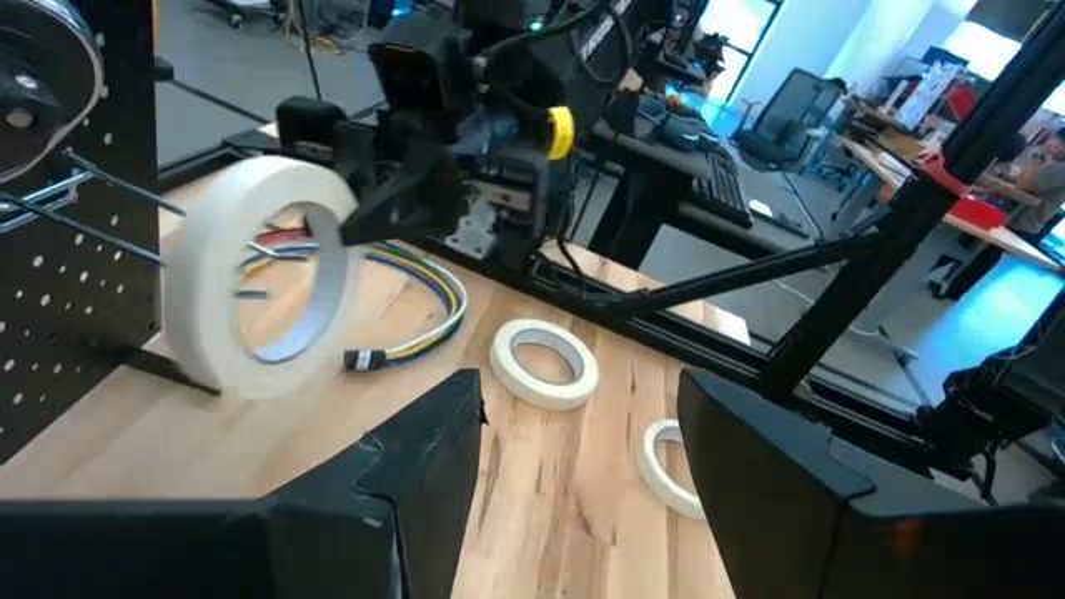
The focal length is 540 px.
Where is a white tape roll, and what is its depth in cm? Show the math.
Pixel: (272, 183)
Opposite edges: (240, 393), (280, 159)
Size in pixels = √((280 − 240)² + (393 − 159)²) = 237 px
Real size ≈ 10.9 cm
Distance = focal length × real size / size in pixels = 540 × 10.9 / 237 = 24.8 cm
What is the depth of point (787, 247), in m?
1.170
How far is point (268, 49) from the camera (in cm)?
367.3
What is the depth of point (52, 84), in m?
0.104
